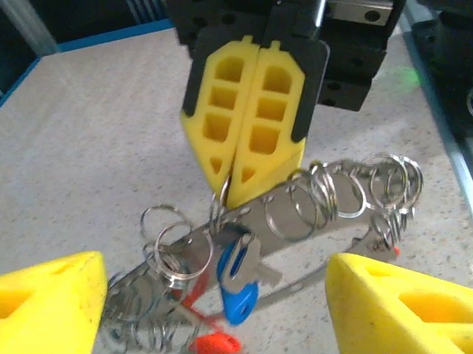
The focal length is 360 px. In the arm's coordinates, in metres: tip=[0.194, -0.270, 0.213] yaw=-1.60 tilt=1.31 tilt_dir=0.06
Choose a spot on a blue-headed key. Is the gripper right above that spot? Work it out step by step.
Blue-headed key: pixel (237, 282)
Where the gripper would land: below the picture
Error right in the picture ≈ -0.006 m
Error up in the picture ≈ 0.018 m
Picture right, in the arm's axes = (cos(yaw), sin(yaw)) = (cos(-1.60), sin(-1.60)) = (-0.029, -1.000)
Picture up, in the arm's axes = (-sin(yaw), cos(yaw)) = (1.000, -0.029)
Move = error right · picture right + error up · picture up = -0.006 · (-0.029, -1.000) + 0.018 · (1.000, -0.029) = (0.018, 0.005) m
Target = tip + move = (0.194, -0.270) + (0.018, 0.005) = (0.212, -0.265) m
Distance to move = √(0.018² + 0.005²) = 0.019 m
Lined up (within 0.02 m)? 0.019 < 0.02, so yes
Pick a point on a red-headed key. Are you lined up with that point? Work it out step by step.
Red-headed key: pixel (215, 343)
Where the gripper would land: below the picture
Error right in the picture ≈ -0.060 m
Error up in the picture ≈ 0.044 m
Picture right, in the arm's axes = (cos(yaw), sin(yaw)) = (cos(-1.60), sin(-1.60)) = (-0.029, -1.000)
Picture up, in the arm's axes = (-sin(yaw), cos(yaw)) = (1.000, -0.029)
Move = error right · picture right + error up · picture up = -0.060 · (-0.029, -1.000) + 0.044 · (1.000, -0.029) = (0.046, 0.059) m
Target = tip + move = (0.194, -0.270) + (0.046, 0.059) = (0.240, -0.211) m
Distance to move = √(0.046² + 0.059²) = 0.075 m
Lined up (within 0.02 m)? 0.075 ≥ 0.02, so no
